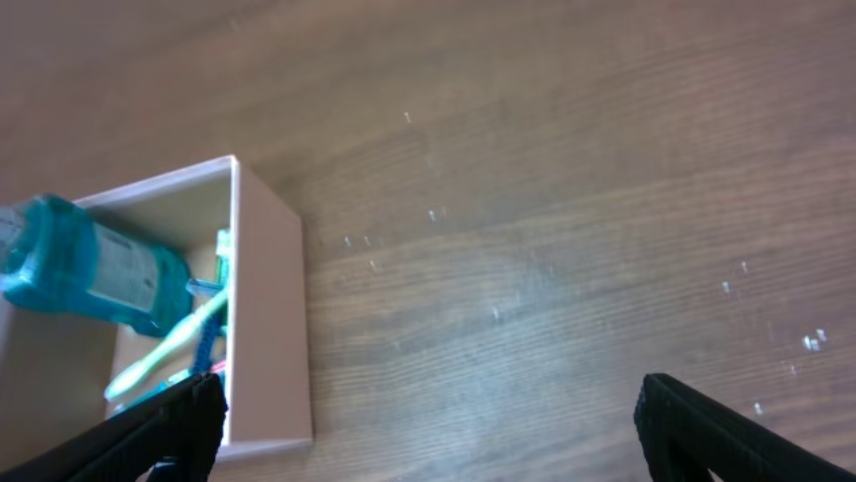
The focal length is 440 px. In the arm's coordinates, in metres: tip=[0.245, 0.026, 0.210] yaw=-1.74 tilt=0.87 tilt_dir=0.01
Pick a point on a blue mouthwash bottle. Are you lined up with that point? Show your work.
Blue mouthwash bottle: at (82, 269)
Spot straight below the gripper: (493, 423)
Error right in the image ≈ -0.261 m
Error up in the image ≈ 0.091 m
Image right, in the arm's axes = (cos(yaw), sin(yaw)) = (cos(-1.74), sin(-1.74)) = (-0.168, -0.986)
Image up, in the arm's axes = (-sin(yaw), cos(yaw)) = (0.986, -0.168)
Move = error right × image right + error up × image up = -0.261 × (-0.168, -0.986) + 0.091 × (0.986, -0.168) = (0.134, 0.242) m
New position = tip + move = (0.245, 0.026) + (0.134, 0.242) = (0.379, 0.268) m
Length of the move = √(0.134² + 0.242²) = 0.277 m
Lined up (within 0.02 m)? 0.277 ≥ 0.02, so no
